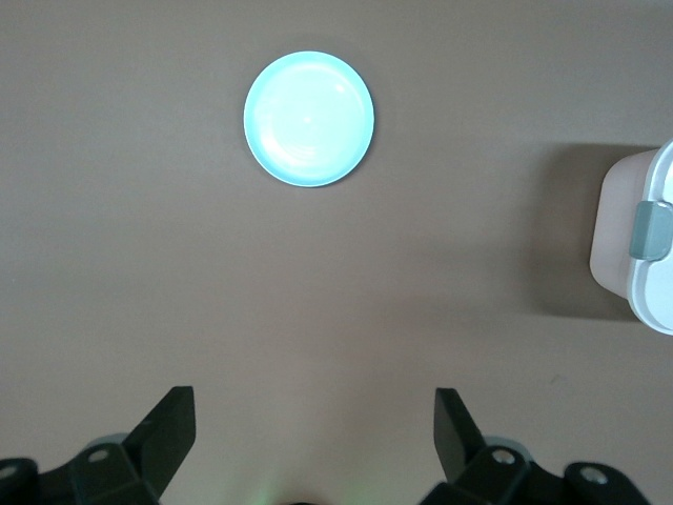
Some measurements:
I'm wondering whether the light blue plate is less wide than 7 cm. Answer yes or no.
No.
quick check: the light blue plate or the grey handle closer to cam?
grey handle
